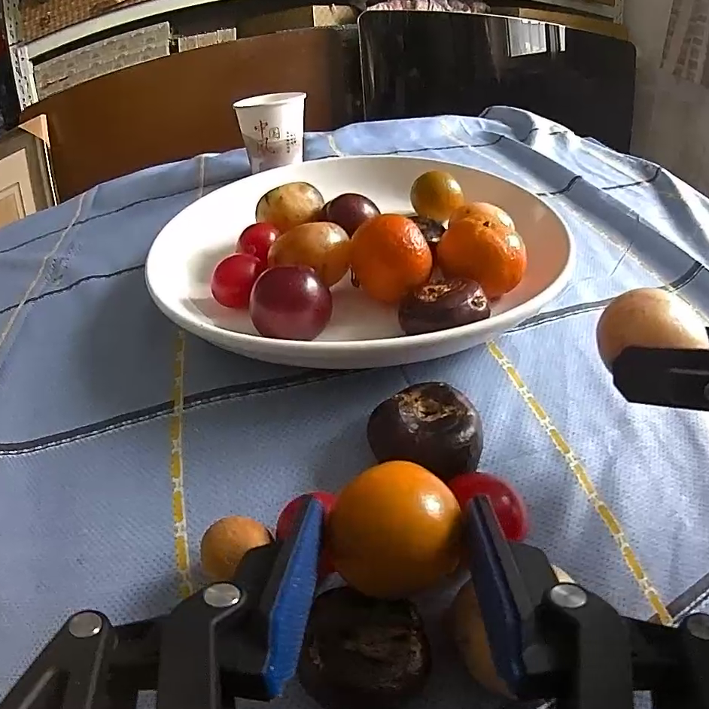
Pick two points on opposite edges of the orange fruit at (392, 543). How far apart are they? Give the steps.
Physical size ≈ 3.7 cm
Edges: (391, 598), (394, 461)
Apparent size = sqrt((394 - 391)^2 + (598 - 461)^2) = 137 px
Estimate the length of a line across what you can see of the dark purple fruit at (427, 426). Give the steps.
Physical size ≈ 4.3 cm
Edges: (371, 411), (482, 442)
Apparent size = sqrt((482 - 371)^2 + (442 - 411)^2) = 115 px
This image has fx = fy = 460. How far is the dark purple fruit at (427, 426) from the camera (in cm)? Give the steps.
Depth = focal length * physical size / apparent size = 460 * 4.3 / 115 = 17.2 cm
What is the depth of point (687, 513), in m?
0.16
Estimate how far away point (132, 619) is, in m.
0.13
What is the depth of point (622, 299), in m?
0.15
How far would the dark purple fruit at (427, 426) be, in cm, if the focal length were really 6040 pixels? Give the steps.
Depth = focal length * physical size / apparent size = 6040 * 4.3 / 115 = 225.8 cm
